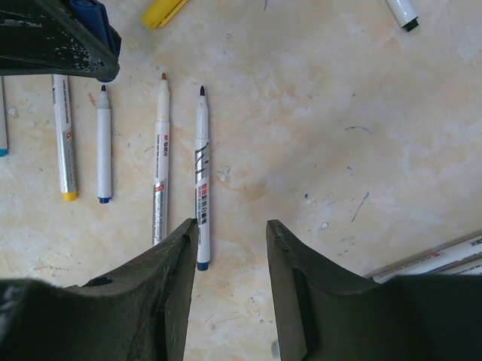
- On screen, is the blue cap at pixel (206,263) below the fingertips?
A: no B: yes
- B: yes
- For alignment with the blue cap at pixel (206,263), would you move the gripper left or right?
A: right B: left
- B: left
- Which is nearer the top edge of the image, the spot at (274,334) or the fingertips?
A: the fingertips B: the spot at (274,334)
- A: the fingertips
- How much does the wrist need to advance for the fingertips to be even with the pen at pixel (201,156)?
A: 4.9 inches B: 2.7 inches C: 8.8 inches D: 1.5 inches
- B: 2.7 inches
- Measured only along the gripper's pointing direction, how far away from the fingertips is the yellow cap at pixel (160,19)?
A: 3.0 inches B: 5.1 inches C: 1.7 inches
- B: 5.1 inches
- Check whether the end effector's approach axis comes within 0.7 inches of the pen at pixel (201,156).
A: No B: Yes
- A: No
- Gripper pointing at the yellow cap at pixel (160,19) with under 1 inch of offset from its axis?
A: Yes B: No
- B: No
